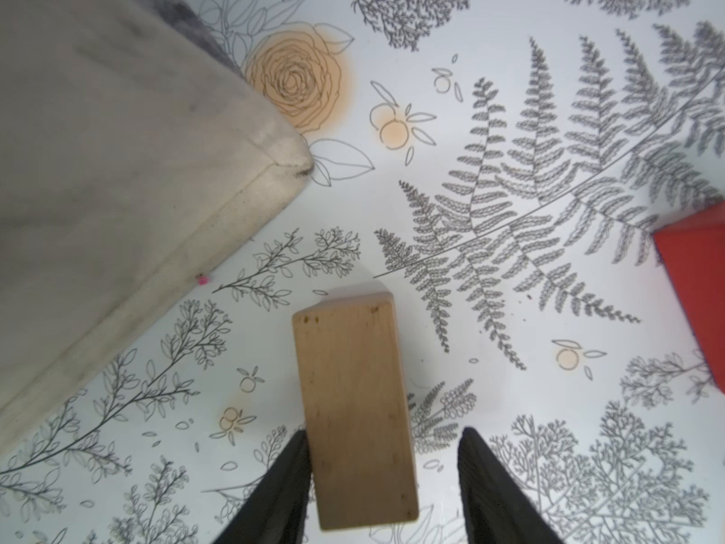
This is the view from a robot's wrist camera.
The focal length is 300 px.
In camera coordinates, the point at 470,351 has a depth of 11.1 centimetres.
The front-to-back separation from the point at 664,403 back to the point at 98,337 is 2.2 centimetres.
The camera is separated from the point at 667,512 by 10.3 centimetres.
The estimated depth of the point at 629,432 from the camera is 10.5 centimetres.
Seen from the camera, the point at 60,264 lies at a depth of 8.6 centimetres.
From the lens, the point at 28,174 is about 6.7 centimetres away.
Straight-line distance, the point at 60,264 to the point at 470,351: 12.6 centimetres.
